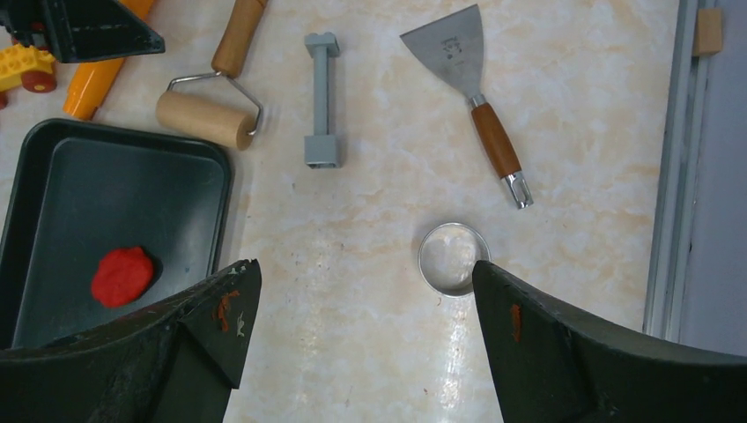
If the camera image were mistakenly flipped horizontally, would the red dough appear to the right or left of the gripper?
Right.
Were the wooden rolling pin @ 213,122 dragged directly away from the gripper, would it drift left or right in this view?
Left.
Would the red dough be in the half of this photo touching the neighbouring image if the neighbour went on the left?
Yes.
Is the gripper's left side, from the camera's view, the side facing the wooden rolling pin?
Yes.
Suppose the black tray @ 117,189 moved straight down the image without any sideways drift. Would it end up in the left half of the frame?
Yes.
